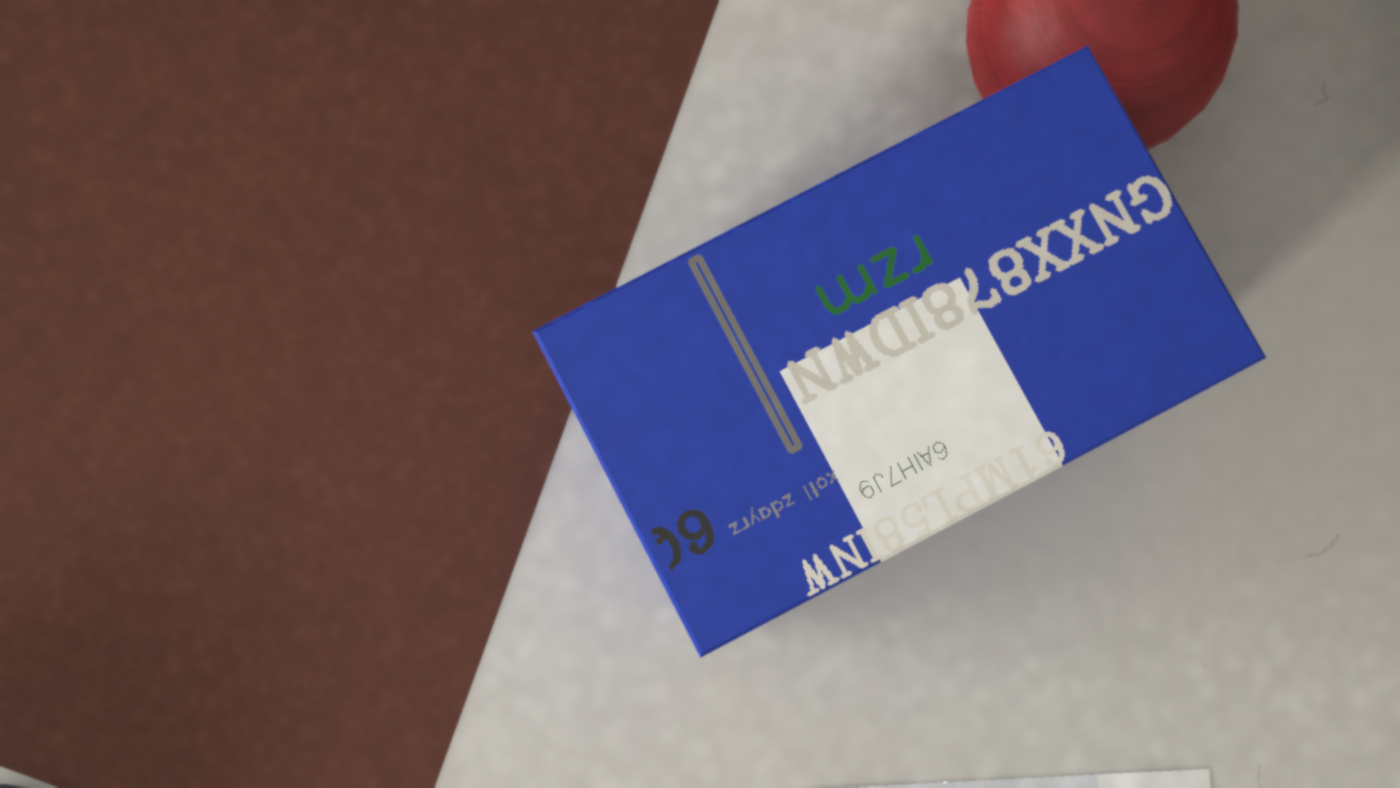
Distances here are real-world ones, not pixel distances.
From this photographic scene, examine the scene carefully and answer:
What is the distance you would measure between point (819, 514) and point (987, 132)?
0.267 feet

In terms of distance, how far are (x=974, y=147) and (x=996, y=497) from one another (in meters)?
0.07

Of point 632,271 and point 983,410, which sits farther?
point 632,271

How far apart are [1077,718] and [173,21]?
294mm

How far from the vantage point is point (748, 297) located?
260 millimetres

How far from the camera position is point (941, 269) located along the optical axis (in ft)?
0.85

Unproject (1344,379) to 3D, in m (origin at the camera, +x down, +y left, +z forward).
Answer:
(-0.004, -0.165, 0.345)

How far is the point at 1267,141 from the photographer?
35.2 cm

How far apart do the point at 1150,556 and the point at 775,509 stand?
0.433 feet

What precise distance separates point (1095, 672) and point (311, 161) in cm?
23.9

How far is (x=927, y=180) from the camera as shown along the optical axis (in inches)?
10.33

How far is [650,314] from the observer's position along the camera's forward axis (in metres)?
0.26

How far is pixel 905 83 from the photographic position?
354mm

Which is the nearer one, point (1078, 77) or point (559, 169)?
point (1078, 77)

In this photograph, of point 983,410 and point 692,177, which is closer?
point 983,410

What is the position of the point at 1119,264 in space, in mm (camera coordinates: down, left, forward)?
(-25, -81, 261)

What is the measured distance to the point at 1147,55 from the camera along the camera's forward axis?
29.8 centimetres

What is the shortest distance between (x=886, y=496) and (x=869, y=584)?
0.292 feet

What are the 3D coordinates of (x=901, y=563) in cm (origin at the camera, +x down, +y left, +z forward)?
(4.3, -5.1, 34.1)

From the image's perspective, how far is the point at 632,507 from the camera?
256 millimetres

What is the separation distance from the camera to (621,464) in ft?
0.84
